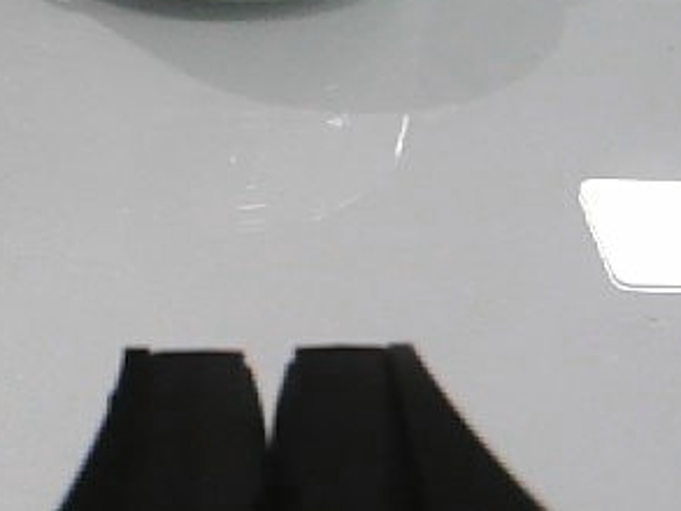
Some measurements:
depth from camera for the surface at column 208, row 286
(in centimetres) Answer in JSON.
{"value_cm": 44.2}
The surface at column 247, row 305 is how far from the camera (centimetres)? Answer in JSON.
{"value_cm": 43.6}
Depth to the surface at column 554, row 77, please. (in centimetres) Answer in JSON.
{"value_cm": 58.6}
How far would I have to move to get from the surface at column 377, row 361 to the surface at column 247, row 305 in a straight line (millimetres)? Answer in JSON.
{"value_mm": 325}
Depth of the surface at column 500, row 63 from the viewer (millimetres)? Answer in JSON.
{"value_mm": 591}
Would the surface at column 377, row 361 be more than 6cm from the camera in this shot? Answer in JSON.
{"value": true}
